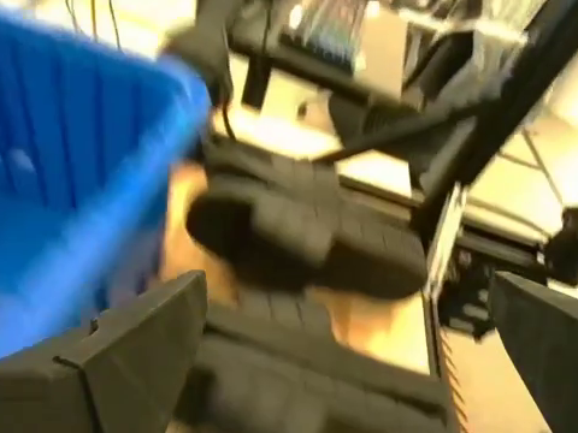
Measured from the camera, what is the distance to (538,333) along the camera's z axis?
0.270 ft

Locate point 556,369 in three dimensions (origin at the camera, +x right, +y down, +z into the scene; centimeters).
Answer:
(5.6, 3.2, 7.7)

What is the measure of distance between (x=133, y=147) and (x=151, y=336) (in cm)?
27.9

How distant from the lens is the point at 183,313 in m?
0.09

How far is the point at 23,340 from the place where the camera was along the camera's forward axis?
0.16 meters

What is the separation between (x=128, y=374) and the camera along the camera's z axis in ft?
0.23

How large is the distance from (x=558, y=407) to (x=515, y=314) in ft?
0.07

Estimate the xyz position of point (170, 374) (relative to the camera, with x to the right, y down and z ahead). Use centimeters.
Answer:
(-2.6, 3.5, 8.6)

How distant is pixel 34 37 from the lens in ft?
0.96

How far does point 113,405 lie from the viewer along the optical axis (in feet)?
0.22

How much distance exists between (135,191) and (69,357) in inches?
6.94

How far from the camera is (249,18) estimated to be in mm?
579

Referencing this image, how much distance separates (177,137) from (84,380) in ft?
0.72

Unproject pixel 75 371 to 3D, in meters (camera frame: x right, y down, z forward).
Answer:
(-0.031, 0.023, 0.059)

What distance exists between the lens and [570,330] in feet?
0.24

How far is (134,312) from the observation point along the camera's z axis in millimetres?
79

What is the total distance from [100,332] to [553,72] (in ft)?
1.45
